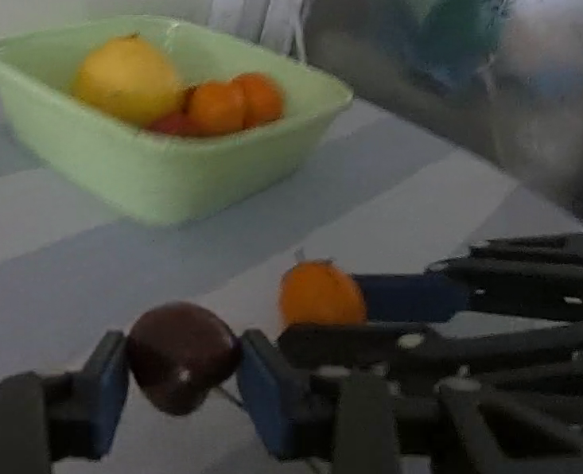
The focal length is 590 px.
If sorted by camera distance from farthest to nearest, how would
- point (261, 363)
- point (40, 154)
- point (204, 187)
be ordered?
point (40, 154) → point (204, 187) → point (261, 363)

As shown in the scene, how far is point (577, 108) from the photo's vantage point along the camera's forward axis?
1.783 feet

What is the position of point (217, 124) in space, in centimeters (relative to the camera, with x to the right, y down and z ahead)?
(-3.9, -6.0, 31.2)

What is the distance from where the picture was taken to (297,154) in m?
0.329

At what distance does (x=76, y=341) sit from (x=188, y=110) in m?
0.160

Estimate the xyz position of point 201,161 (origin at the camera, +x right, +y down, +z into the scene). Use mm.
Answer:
(-37, -31, 243)

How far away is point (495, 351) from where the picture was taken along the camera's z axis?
157 mm

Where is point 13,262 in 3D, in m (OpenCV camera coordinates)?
(-0.114, 0.011, 0.226)

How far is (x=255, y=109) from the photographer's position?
0.343m

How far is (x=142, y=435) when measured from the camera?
18.1cm

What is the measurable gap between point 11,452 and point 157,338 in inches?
2.38

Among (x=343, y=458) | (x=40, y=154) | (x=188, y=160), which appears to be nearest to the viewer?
(x=343, y=458)

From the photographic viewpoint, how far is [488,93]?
0.590 m

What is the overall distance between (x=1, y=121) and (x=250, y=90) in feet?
0.504

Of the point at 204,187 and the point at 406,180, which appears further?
the point at 406,180

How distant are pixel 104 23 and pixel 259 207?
0.169 metres

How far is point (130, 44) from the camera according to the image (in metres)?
0.303

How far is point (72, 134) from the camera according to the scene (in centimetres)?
25.7

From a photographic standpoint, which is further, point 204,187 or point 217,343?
point 204,187

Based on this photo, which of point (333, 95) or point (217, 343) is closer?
point (217, 343)

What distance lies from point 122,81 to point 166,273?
0.367 ft

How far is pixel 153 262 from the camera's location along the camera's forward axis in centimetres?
25.4

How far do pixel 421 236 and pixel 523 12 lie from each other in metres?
0.338
